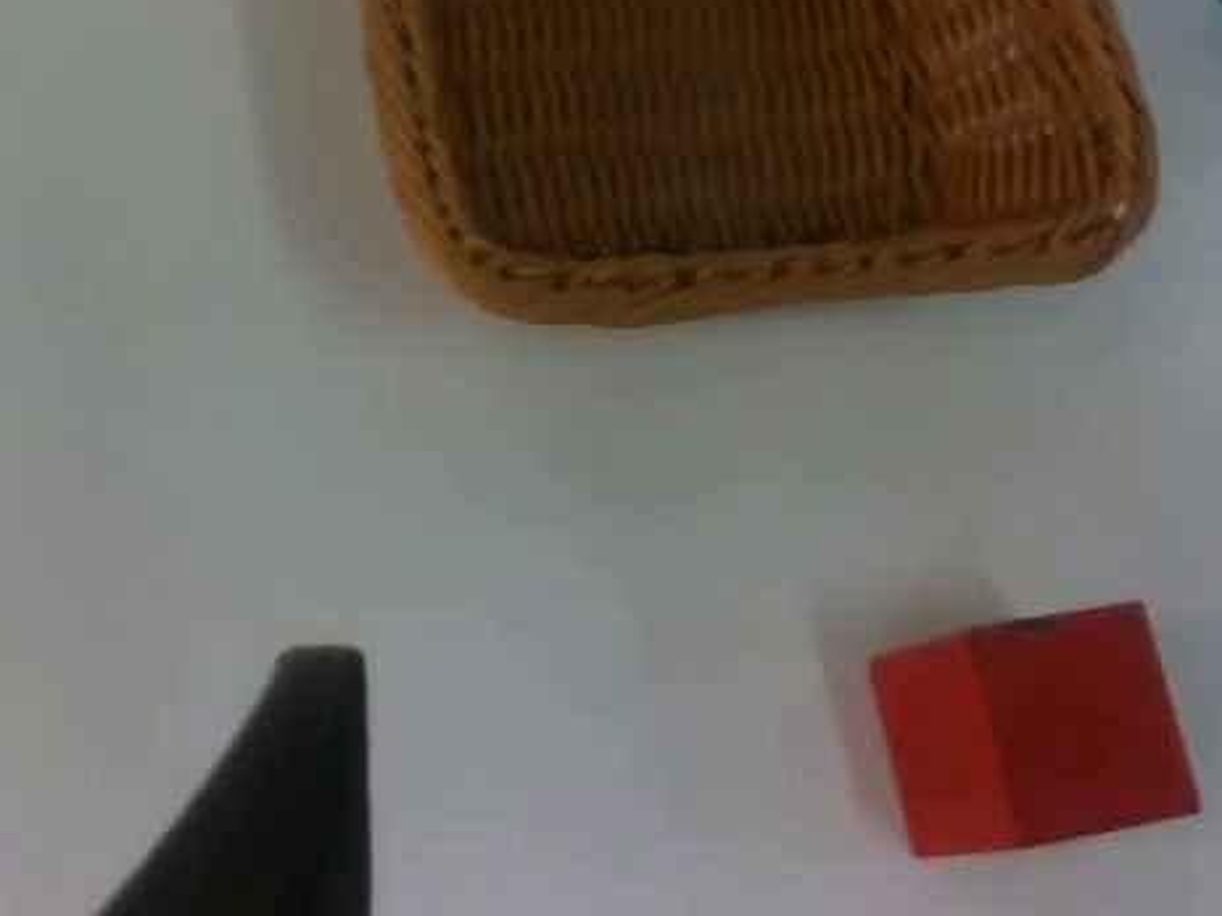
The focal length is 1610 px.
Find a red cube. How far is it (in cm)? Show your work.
Position in the image: (1030, 732)
Endpoints: (894, 761), (1170, 703)
Size in pixels = sqrt((1170 - 894)**2 + (761 - 703)**2) = 282 px
Physical size ~ 6.6 cm
Distance from the camera = focal length * physical size / size in pixels = 1610 * 6.6 / 282 = 37.7 cm
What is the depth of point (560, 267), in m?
0.369
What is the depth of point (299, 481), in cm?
40.8
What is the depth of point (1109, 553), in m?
0.443
